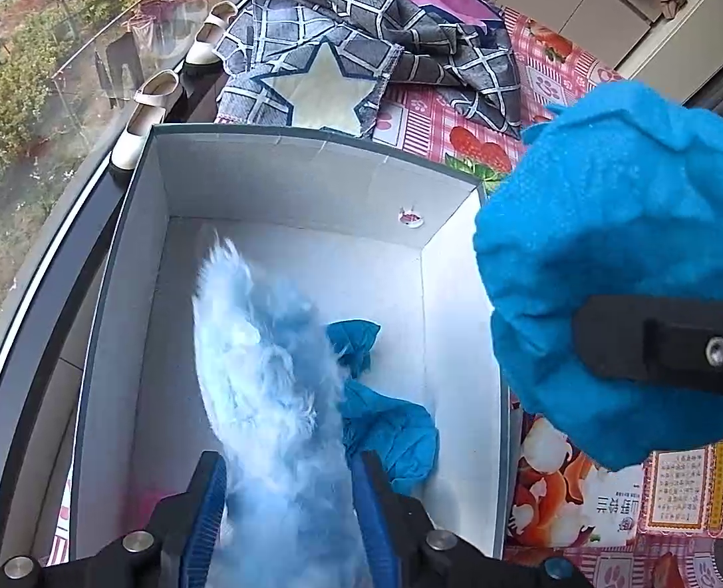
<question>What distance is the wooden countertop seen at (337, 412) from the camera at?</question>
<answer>no wooden countertop in this image</answer>
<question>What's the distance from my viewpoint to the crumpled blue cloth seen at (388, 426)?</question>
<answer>~25.2 cm</answer>
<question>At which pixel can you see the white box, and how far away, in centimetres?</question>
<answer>(305, 180), 26.0 cm</answer>
